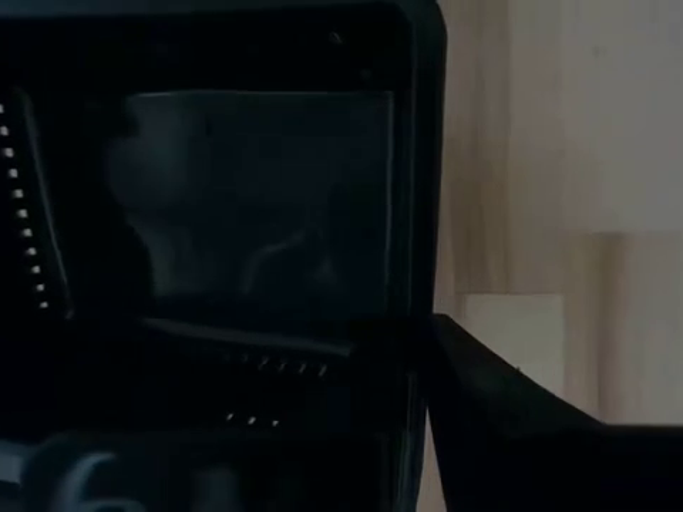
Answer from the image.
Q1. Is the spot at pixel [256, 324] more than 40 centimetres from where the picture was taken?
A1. nope

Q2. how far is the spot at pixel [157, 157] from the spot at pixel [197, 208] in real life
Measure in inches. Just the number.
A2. 1.2

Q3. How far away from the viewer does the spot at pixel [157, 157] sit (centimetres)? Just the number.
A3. 21.9

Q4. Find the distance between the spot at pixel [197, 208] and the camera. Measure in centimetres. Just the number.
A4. 21.9

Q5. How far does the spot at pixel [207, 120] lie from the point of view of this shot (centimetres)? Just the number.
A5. 20.8

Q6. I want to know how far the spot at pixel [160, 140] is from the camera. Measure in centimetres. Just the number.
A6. 21.6

